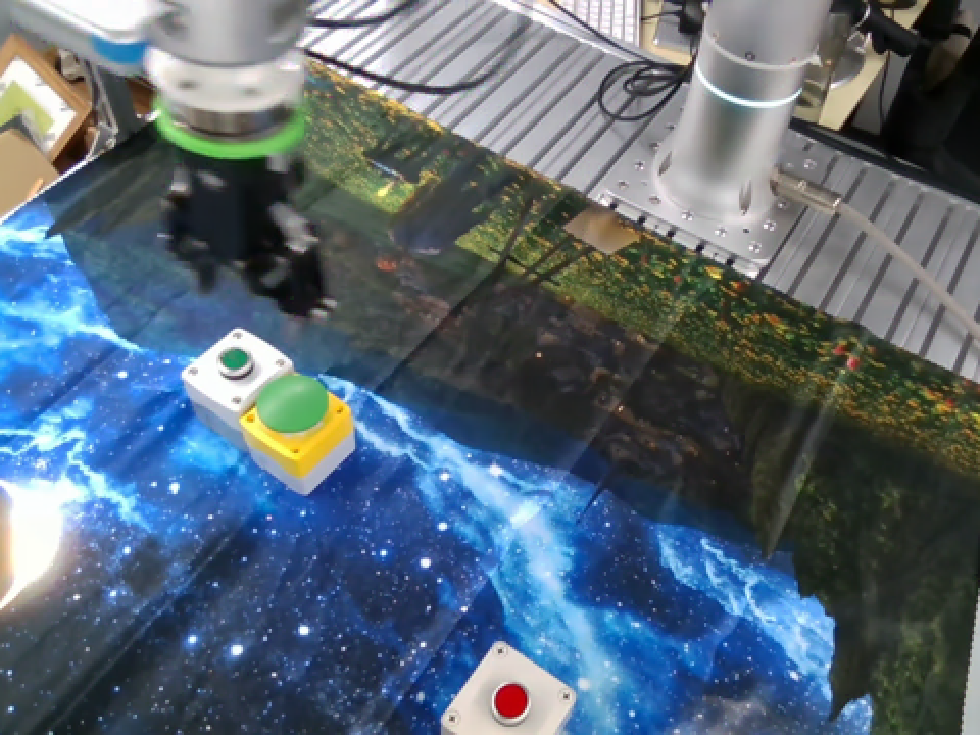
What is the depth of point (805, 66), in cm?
100.3
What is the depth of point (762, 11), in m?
0.935
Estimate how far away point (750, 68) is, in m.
0.985
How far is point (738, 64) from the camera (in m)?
0.987
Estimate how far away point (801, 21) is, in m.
0.941
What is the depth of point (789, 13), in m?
0.931
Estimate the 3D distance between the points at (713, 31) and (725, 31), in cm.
2.2
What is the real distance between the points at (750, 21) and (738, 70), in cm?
5.7
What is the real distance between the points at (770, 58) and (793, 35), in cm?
3.2
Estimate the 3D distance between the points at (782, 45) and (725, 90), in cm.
8.1
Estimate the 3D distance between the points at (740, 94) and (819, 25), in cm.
10.6
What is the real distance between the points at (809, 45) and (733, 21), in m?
0.087
